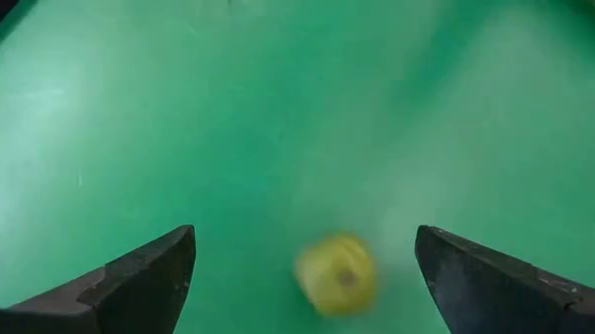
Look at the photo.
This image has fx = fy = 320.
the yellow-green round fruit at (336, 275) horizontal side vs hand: right
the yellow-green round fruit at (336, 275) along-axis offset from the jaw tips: 4.7 centimeters
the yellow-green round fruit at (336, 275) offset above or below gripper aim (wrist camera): 4.9 centimeters down
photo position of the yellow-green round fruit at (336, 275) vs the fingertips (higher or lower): lower
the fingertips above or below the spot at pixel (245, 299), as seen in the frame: above
